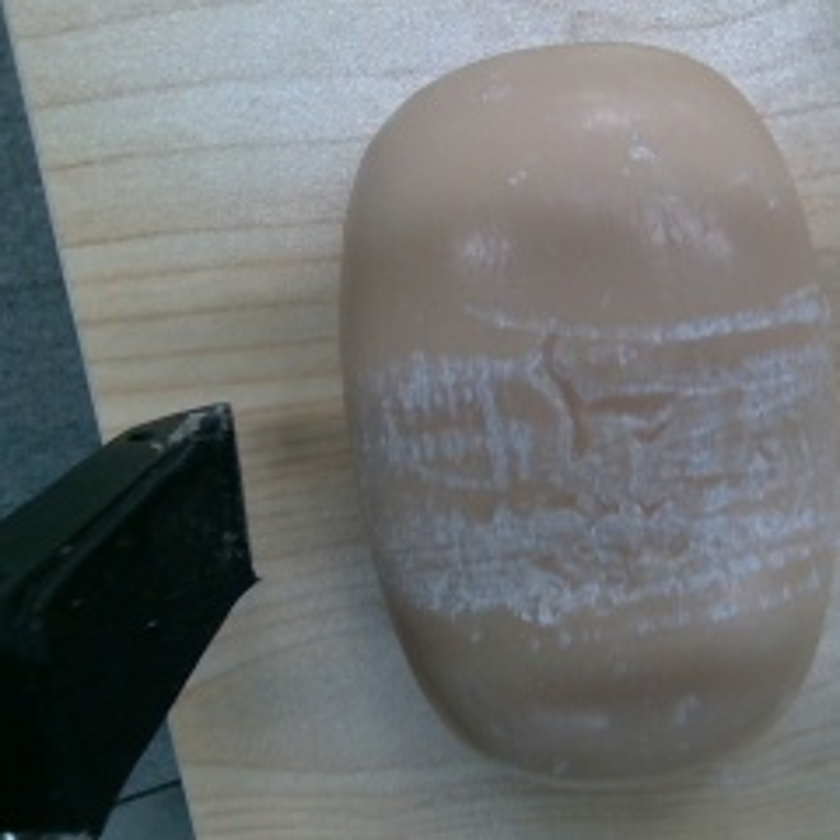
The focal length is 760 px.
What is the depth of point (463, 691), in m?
0.089
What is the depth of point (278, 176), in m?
0.101
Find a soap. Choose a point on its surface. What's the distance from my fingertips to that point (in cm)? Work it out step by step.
Where the fingertips would meet: at (603, 434), depth: about 11.2 cm
Soap: at (589, 411), depth: about 7.9 cm
Forward = object depth - fingertip depth = 7.9 - 11.2 = -3.3 cm
Right of the fingertips: about -0.4 cm
Down from the fingertips: about -0.3 cm
Total distance = sqrt(forward^2 + right^2 + down^2) = sqrt((-3.3)^2 + (-0.4)^2 + (-0.3)^2) = 3.3 cm
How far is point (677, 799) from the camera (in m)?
0.120
